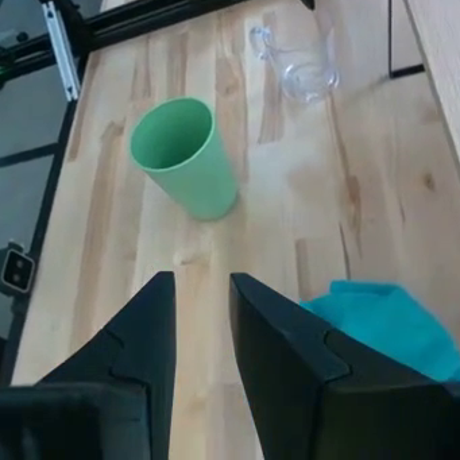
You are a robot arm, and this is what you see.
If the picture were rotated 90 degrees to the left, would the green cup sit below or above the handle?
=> Below.
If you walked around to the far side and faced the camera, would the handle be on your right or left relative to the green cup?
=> Left.
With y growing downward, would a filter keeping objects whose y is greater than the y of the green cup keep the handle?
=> No.
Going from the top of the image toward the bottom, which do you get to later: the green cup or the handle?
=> The green cup.
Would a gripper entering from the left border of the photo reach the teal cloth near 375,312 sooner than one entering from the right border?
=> No.
